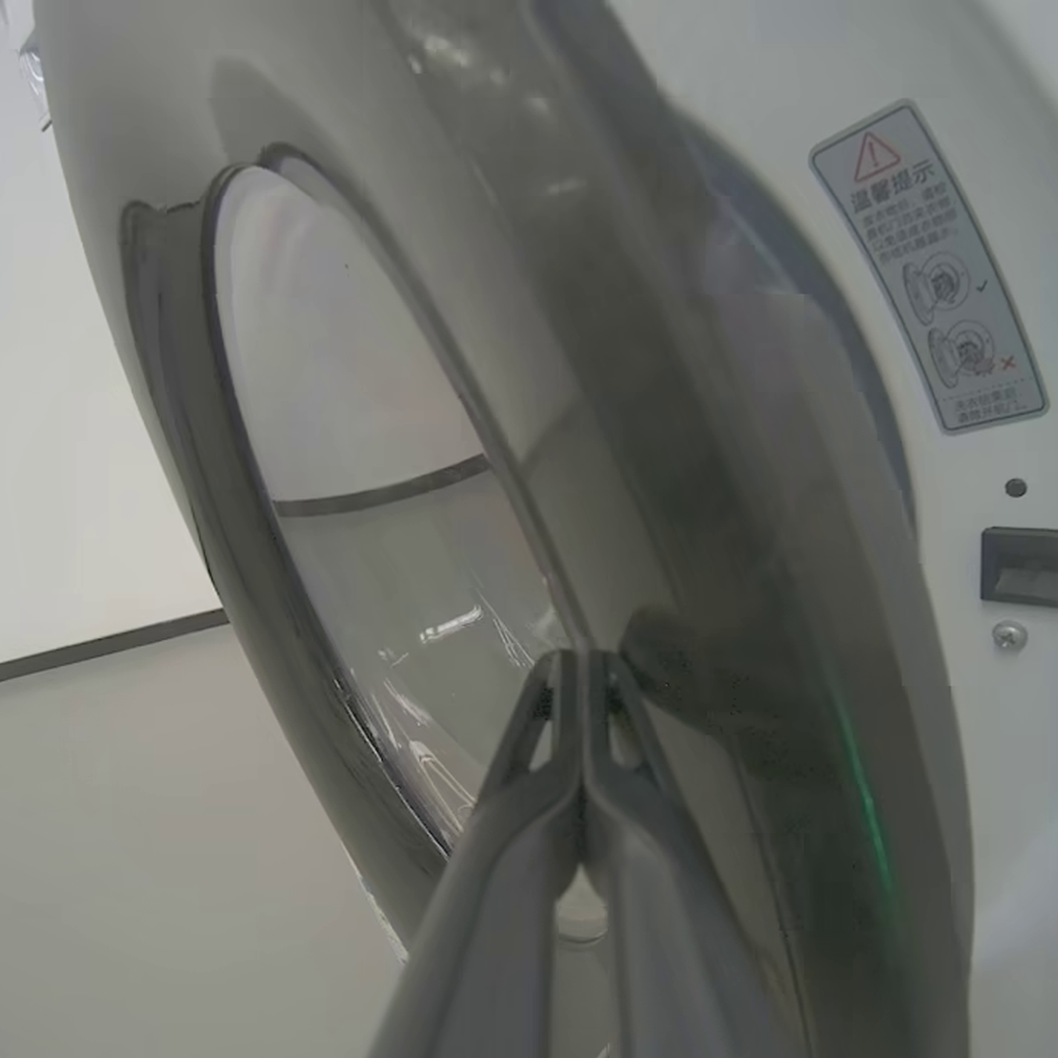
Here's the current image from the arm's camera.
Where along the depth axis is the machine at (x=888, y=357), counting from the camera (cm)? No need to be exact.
19cm

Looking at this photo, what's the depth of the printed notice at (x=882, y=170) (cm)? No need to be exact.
17cm

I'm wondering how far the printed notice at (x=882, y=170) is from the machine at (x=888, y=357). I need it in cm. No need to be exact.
5cm

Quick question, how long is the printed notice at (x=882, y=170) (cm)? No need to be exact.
8cm

